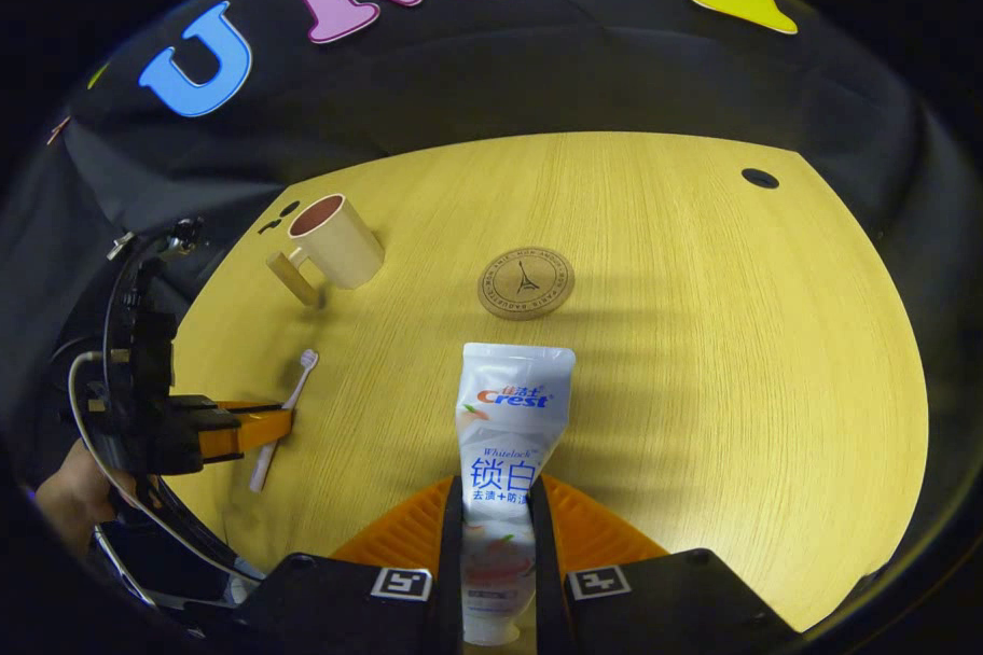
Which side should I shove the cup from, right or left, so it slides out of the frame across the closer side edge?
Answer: right
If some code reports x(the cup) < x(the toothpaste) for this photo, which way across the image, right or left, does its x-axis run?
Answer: right
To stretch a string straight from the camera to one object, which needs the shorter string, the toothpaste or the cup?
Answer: the toothpaste
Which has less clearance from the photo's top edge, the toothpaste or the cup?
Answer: the cup
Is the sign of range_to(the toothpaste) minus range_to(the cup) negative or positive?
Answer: negative
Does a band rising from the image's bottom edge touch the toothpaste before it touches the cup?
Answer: yes
